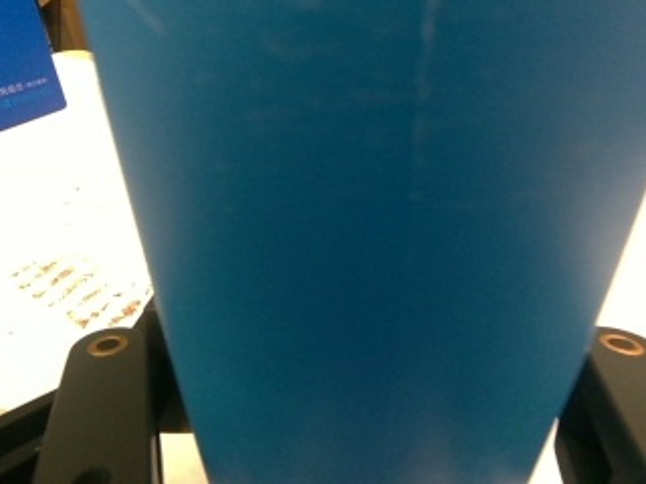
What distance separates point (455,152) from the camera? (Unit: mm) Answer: Roughly 40 mm.
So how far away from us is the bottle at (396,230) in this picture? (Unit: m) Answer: The camera is 0.044 m from the bottle at (396,230).
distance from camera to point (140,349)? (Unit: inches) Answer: 3.0 in from the camera.
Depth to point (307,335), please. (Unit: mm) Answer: Looks like 51 mm.
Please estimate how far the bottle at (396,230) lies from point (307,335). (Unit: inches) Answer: Somewhere around 0.7 in.
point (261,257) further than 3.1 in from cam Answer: No.
